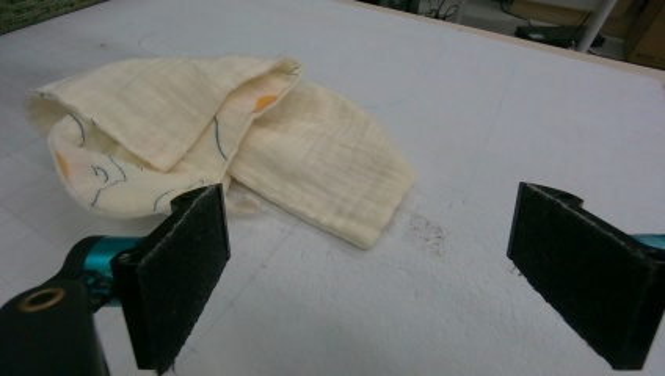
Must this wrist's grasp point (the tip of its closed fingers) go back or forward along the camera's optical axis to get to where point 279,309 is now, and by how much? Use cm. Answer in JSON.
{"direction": "forward", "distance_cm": 4.5}

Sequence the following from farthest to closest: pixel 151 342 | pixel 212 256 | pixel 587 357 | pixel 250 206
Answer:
pixel 250 206 > pixel 587 357 > pixel 212 256 > pixel 151 342

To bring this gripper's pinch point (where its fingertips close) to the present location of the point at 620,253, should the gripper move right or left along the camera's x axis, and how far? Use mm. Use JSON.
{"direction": "right", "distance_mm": 46}

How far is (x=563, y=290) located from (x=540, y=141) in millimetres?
205

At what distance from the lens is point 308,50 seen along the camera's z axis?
34.0 centimetres

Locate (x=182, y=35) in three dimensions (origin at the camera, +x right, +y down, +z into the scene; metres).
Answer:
(-0.159, -0.162, 0.360)

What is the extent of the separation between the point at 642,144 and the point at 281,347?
0.946 feet

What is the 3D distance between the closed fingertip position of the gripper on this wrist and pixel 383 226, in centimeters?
8.3

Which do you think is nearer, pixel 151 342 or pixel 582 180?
pixel 151 342

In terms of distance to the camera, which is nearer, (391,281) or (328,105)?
(391,281)

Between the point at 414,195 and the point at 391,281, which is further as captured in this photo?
the point at 414,195

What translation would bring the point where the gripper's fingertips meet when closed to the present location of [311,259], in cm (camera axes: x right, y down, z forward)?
(-2.0, 3.0, 6.4)

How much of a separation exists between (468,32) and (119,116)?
1.194ft

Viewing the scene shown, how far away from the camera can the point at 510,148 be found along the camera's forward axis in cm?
24.3

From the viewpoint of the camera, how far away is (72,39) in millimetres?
345

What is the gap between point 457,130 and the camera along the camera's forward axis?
0.26m

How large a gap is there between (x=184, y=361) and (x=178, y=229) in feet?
0.32

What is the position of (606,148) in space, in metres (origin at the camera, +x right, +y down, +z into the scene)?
(0.200, -0.029, 0.246)

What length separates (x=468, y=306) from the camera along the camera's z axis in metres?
0.16

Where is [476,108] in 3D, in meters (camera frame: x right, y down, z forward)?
(0.117, -0.064, 0.277)

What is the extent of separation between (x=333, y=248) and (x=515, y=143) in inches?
6.36

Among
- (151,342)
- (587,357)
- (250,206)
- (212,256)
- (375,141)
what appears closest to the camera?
(151,342)

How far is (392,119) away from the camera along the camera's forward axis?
26.3 cm

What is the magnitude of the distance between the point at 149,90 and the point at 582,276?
0.703 feet

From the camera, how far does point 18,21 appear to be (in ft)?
1.17

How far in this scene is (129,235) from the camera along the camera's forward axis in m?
0.18

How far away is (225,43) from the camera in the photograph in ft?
1.14
